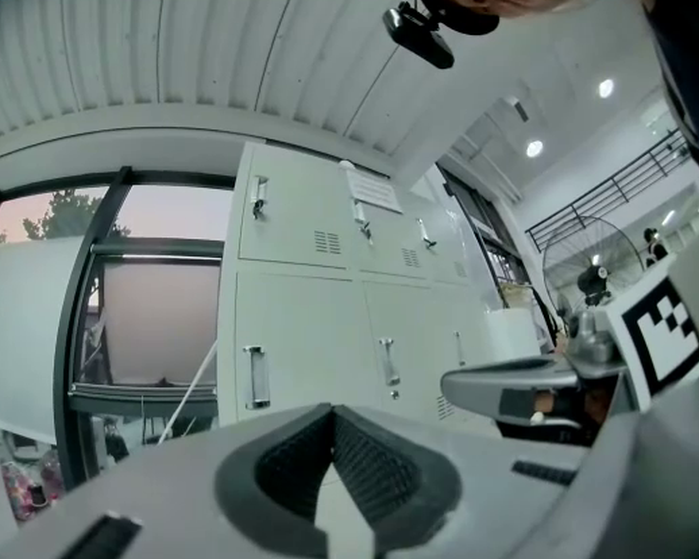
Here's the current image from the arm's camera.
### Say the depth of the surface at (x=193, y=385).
20 in

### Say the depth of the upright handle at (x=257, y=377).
12 in

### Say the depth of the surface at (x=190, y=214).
44 in

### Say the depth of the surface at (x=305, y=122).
54 in

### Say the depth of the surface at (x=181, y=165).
44 in

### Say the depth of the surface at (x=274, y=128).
49 in

